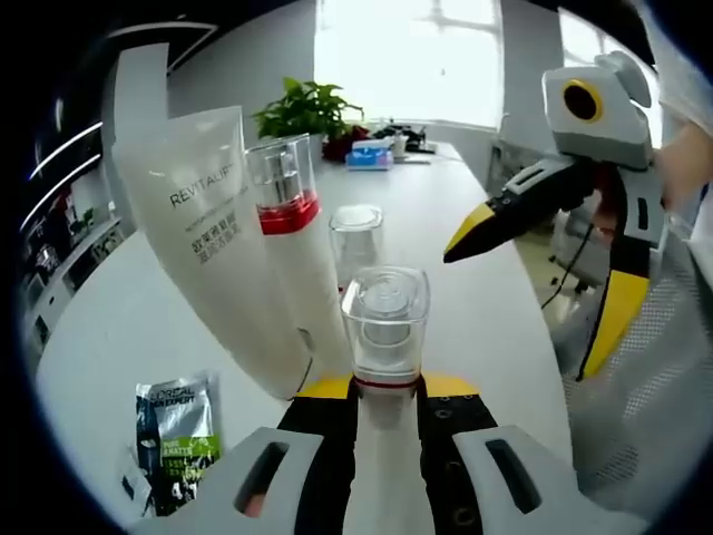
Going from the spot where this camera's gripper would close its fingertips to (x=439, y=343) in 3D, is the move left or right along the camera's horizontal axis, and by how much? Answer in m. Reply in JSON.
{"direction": "right", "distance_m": 0.055}

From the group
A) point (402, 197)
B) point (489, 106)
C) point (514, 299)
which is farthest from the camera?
point (489, 106)

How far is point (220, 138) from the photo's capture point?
61 millimetres

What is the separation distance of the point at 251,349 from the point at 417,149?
3.755 feet

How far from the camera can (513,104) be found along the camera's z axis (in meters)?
1.42

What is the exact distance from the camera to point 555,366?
162mm

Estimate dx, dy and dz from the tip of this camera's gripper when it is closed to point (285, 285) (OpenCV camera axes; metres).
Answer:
(-0.051, -0.044, 0.002)

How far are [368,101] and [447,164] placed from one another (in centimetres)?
149.5

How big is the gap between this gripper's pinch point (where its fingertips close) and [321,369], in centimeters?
7.2

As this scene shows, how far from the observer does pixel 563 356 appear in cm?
17.0

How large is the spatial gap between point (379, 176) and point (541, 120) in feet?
6.54

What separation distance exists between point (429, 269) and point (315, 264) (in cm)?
17.5

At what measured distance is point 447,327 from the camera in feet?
0.69

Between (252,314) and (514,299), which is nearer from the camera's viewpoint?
(252,314)

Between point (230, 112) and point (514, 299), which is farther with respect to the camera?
point (514, 299)

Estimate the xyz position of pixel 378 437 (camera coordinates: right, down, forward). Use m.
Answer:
(-0.001, 0.112, 0.134)

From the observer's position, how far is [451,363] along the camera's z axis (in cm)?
18.0

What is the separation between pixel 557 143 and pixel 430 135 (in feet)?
6.63

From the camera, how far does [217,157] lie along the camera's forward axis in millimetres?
62

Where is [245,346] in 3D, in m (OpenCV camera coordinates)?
(-0.059, 0.031, 0.089)

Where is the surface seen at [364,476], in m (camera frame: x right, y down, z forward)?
(-0.009, 0.130, 0.111)

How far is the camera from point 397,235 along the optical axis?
1.139ft

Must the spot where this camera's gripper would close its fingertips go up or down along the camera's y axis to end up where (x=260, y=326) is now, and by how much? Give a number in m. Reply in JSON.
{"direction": "up", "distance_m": 0.028}

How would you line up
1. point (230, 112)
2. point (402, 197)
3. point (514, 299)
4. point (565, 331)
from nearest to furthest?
point (230, 112)
point (565, 331)
point (514, 299)
point (402, 197)

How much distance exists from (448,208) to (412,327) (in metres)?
0.41

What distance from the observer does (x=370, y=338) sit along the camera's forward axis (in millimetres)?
70

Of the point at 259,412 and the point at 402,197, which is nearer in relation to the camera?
the point at 259,412
